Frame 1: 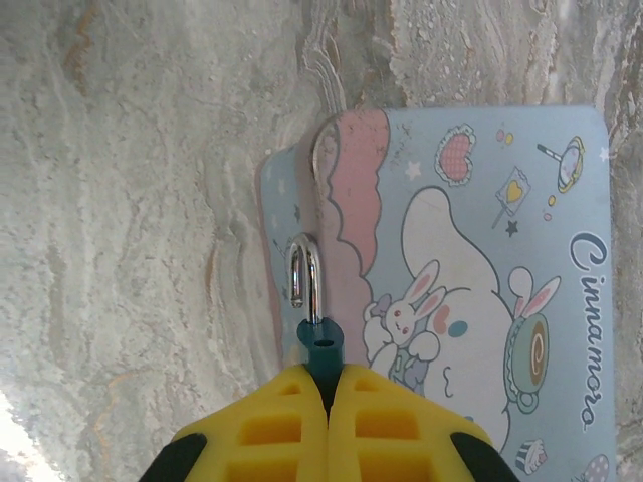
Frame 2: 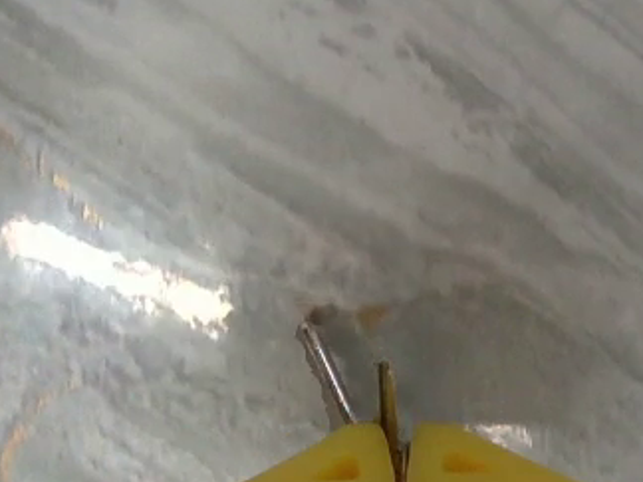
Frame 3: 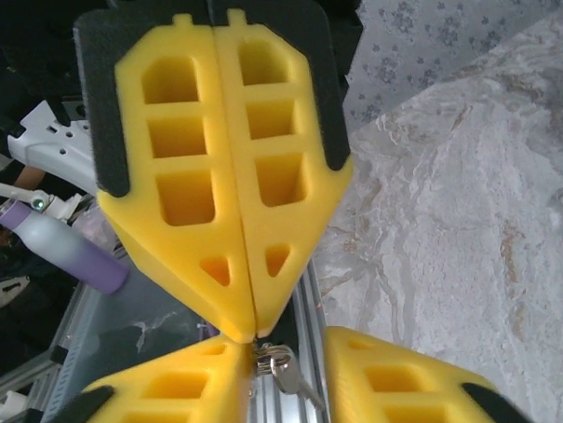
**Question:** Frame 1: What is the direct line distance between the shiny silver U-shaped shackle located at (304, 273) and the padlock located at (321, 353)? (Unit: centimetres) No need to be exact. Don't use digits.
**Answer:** three centimetres

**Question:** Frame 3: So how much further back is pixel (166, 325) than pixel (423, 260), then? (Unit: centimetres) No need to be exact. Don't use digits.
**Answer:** nineteen centimetres

